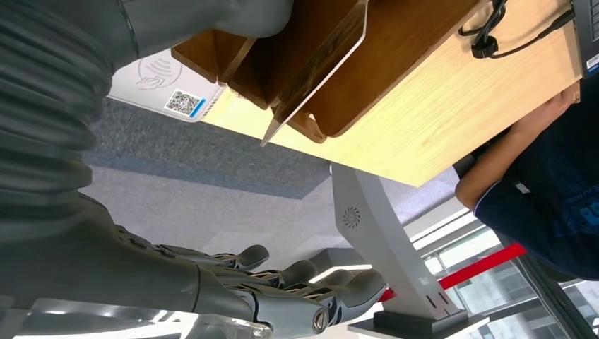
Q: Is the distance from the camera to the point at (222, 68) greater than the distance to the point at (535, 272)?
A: No.
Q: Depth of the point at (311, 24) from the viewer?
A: About 13.5 cm.
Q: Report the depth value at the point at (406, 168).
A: About 54.0 cm.
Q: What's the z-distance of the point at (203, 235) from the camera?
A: About 247.0 cm.
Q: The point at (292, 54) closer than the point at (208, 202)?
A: Yes.
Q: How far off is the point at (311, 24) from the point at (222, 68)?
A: About 4.5 cm.
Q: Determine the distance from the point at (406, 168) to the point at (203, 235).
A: About 221.6 cm.
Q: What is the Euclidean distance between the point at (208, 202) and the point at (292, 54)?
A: About 203.2 cm.
